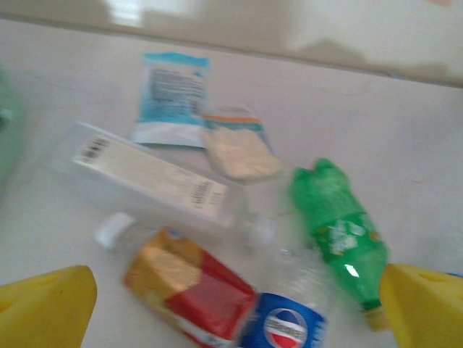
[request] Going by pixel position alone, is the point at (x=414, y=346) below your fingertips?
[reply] Yes.
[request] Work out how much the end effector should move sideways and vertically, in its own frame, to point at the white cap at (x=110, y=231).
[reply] Left: 9.8cm, down: 6.6cm.
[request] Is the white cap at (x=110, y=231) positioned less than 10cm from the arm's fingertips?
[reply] No.
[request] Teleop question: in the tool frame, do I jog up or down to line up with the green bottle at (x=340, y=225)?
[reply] Down.
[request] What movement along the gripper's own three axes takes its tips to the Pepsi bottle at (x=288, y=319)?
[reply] Right: 3.8cm, down: 10.7cm, forward: 6.6cm.
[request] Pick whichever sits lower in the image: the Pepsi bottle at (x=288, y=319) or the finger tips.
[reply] The Pepsi bottle at (x=288, y=319).
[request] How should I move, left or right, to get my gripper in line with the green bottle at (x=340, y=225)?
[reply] Right.
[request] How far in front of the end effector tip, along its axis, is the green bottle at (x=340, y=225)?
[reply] 13.9cm.
